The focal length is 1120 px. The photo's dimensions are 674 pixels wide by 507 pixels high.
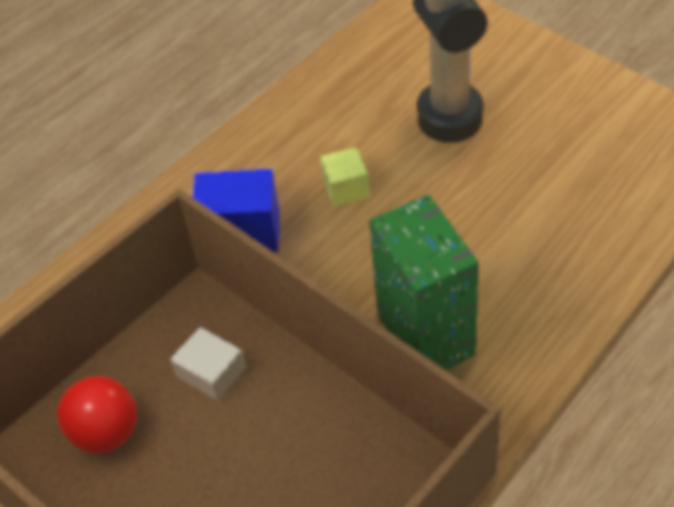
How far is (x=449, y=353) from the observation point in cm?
110.9

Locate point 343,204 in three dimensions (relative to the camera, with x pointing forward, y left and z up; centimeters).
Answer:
(127.2, -0.7, 5.5)

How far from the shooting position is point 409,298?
3.388 ft

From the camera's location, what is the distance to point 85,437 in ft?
3.487

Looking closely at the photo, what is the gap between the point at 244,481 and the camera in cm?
107.6

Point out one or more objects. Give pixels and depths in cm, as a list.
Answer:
- block (208, 363): 111.9 cm
- box (244, 202): 119.3 cm

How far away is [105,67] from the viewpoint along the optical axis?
2.802m

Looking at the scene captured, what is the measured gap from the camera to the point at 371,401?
3.658 ft

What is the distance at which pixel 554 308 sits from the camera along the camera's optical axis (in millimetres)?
1165

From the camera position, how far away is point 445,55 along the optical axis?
4.023 ft

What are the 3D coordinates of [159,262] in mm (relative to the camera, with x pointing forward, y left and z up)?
(1177, 176, -8)
